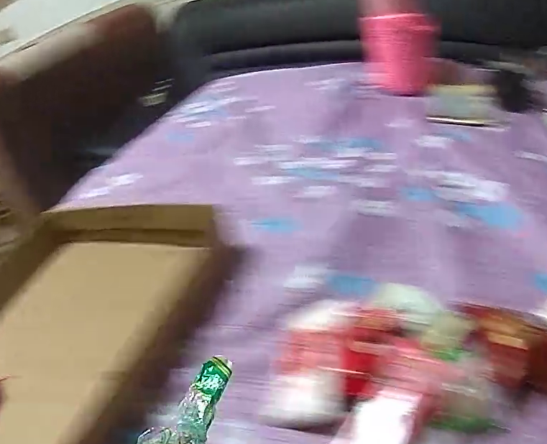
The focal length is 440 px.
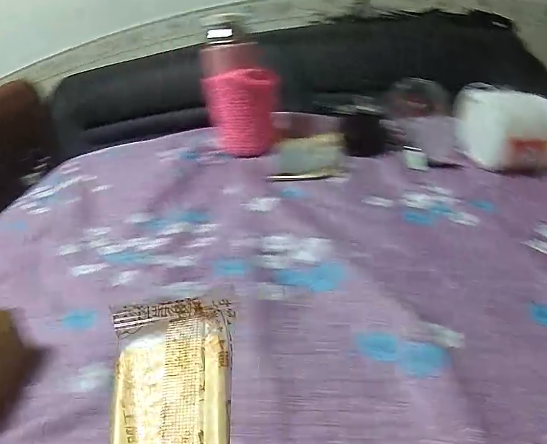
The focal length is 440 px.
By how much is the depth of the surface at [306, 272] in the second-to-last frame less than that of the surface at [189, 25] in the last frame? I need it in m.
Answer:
1.293 metres
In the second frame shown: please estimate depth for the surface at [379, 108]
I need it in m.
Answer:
0.521 metres
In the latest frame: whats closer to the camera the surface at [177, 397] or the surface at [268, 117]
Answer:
the surface at [177, 397]
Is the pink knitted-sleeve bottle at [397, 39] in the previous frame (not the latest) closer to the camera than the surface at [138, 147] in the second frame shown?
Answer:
yep
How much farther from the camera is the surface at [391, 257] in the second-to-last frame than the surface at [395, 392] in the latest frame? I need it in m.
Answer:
0.087 metres
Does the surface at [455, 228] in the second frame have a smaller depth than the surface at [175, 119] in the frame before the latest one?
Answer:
yep
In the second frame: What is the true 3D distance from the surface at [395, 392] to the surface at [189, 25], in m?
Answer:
1.663 metres
